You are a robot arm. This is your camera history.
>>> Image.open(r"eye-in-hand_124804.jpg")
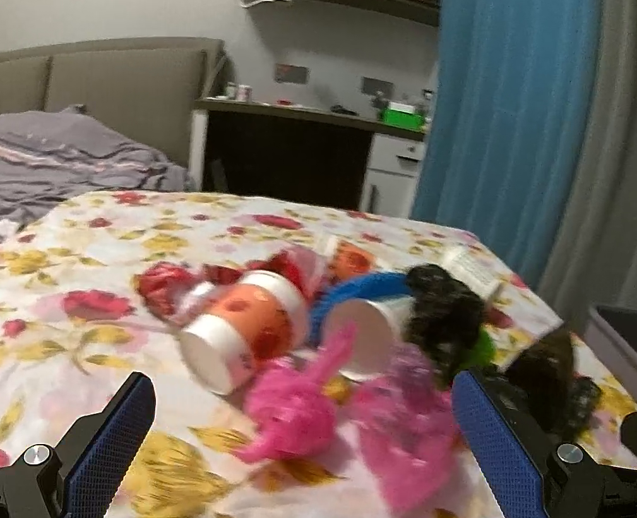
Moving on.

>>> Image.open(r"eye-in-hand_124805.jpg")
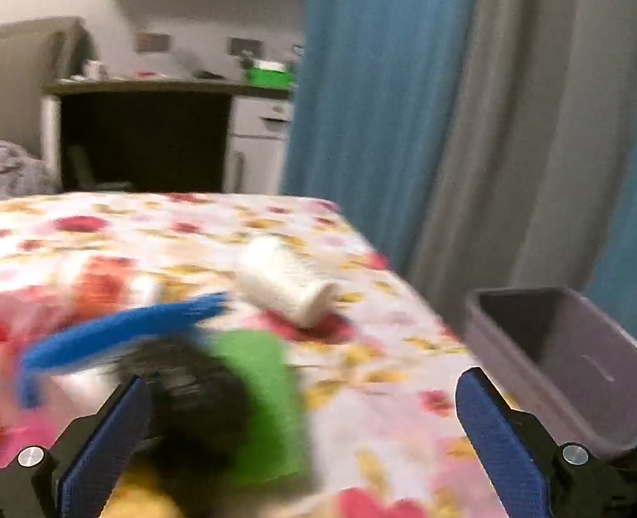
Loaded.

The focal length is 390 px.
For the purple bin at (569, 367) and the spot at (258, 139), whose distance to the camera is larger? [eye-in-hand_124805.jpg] the spot at (258, 139)
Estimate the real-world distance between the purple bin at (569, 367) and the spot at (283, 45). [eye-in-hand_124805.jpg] ~188.1 centimetres
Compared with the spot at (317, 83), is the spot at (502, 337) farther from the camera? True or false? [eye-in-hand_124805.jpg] false
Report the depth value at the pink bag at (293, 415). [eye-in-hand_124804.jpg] ~20.3 centimetres
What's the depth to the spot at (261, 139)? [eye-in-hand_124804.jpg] ~170.1 centimetres
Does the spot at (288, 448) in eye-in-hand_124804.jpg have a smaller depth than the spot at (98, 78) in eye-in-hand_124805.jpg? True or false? true
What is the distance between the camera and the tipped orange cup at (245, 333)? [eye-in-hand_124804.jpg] ~25.5 centimetres
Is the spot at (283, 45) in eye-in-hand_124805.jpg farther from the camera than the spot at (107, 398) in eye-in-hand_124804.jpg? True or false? true
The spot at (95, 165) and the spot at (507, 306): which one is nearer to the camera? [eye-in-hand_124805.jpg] the spot at (507, 306)
